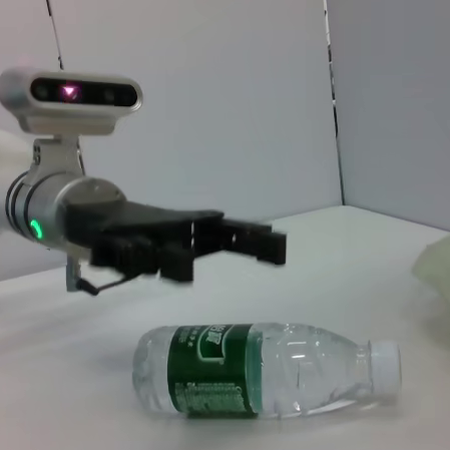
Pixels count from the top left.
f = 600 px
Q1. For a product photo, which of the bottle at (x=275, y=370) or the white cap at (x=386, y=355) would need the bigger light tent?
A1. the bottle

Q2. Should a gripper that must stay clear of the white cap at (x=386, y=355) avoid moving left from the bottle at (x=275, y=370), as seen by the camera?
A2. no

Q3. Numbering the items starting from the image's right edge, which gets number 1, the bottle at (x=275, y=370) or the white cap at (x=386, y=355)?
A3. the white cap

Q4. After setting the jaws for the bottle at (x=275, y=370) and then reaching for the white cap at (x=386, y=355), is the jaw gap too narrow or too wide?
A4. too wide

